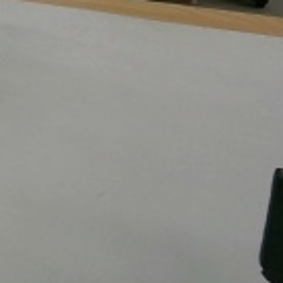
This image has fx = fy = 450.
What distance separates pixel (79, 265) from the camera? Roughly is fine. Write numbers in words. nineteen centimetres
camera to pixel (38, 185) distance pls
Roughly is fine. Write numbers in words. twenty-three centimetres
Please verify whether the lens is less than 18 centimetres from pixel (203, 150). no
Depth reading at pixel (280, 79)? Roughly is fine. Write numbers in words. thirty-four centimetres
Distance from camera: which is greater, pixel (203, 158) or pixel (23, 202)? pixel (203, 158)
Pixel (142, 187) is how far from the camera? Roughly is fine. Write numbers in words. twenty-four centimetres
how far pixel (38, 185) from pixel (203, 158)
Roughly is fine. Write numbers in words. nine centimetres
